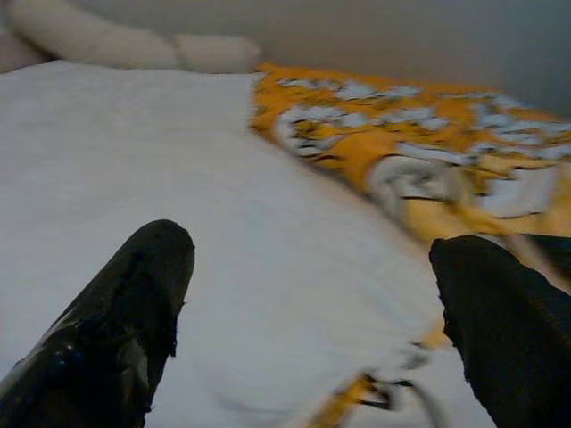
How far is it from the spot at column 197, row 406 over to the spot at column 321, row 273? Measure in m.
Roughly 0.184 metres
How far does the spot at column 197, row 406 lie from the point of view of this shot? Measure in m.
Roughly 0.276 metres
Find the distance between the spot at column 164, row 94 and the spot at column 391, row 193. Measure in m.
Roughly 0.683 metres
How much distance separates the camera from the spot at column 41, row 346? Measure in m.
Roughly 0.057 metres
